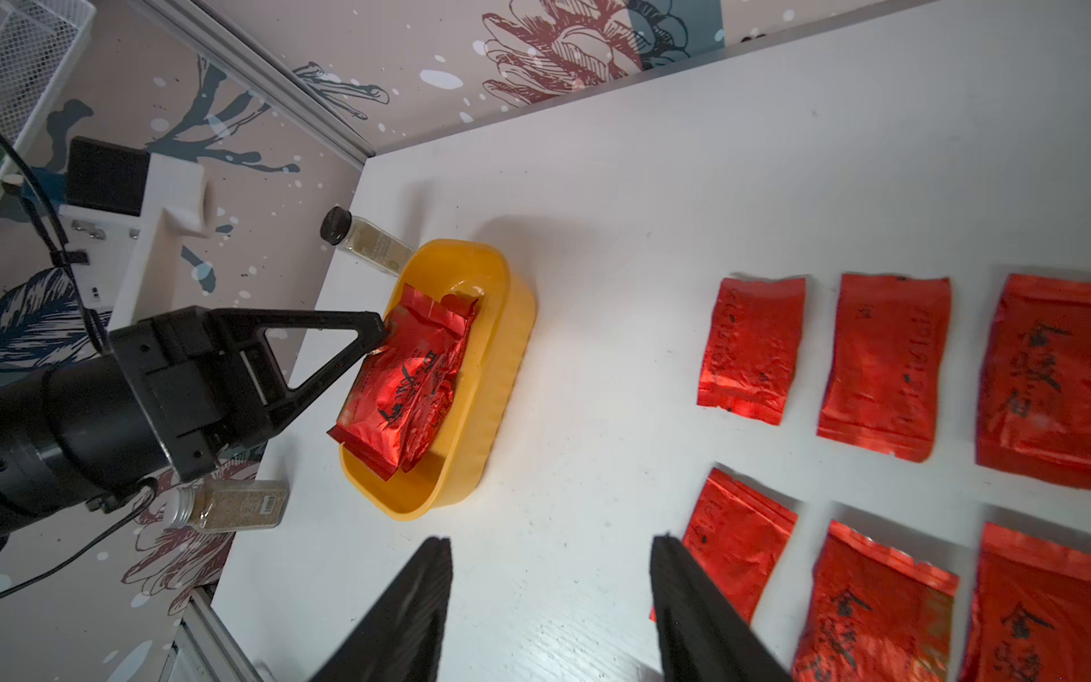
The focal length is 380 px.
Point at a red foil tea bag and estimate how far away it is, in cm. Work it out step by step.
Position in the image: (892, 311)
Edge pixels: (873, 450), (901, 277)
Size in pixels = sqrt((901 - 873)^2 + (450 - 277)^2) = 175 px
Physical size ≈ 10.5 cm
Depth = focal length * physical size / size in pixels = 380 * 10.5 / 175 = 22.8 cm
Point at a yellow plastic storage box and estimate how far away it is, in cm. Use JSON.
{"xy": [452, 266], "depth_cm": 43.9}
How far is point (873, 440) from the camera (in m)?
0.229
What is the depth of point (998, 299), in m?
0.222
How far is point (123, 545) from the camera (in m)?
0.530
